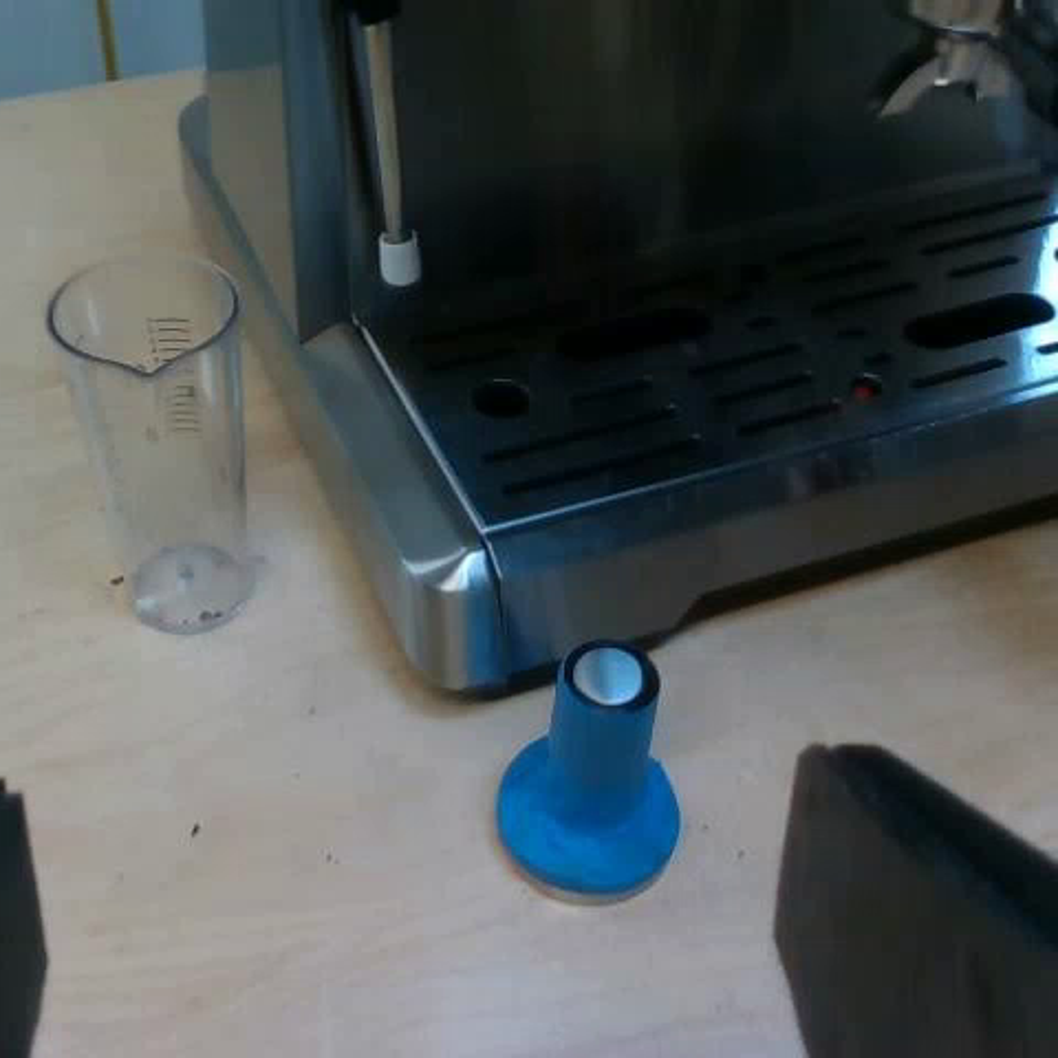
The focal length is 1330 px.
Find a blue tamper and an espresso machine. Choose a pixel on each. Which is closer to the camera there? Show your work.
Blue tamper: pixel (591, 776), depth ≈ 34.2 cm
Espresso machine: pixel (706, 331), depth ≈ 45.7 cm
Compare the depths: 34.2 < 45.7
Answer: blue tamper
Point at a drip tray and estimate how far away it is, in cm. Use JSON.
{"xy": [794, 375], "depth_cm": 43.3}
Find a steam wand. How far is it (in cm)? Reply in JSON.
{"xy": [389, 155], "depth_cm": 40.2}
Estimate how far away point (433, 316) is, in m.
0.458
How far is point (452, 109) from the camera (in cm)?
41.3
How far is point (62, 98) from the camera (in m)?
0.688
